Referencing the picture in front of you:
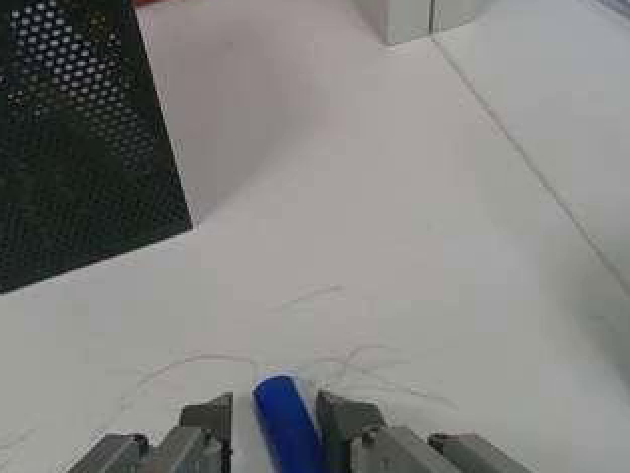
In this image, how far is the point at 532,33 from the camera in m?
0.328

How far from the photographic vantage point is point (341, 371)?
239mm

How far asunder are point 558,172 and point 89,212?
16.1 centimetres

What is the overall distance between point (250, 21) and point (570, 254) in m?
0.169

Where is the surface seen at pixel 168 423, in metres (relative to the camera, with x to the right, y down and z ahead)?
(-0.044, 0.056, 0.230)

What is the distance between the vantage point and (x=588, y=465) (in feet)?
0.721

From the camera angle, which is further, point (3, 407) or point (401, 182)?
point (401, 182)

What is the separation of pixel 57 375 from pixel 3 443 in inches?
1.02

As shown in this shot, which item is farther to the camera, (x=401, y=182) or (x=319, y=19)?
(x=319, y=19)

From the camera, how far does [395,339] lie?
0.805 ft

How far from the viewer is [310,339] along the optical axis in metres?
0.246

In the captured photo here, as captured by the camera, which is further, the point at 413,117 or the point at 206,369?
the point at 413,117

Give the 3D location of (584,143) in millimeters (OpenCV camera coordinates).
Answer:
(96, -33, 291)

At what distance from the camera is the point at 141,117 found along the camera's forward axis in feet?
0.752

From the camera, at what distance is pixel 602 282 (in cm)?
25.5

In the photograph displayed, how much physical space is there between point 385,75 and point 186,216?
10.5 cm

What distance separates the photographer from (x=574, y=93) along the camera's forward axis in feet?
1.004

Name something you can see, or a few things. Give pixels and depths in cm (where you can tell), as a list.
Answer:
- black mesh pen holder [19,115]
- blue pen [288,431]: 21.1 cm
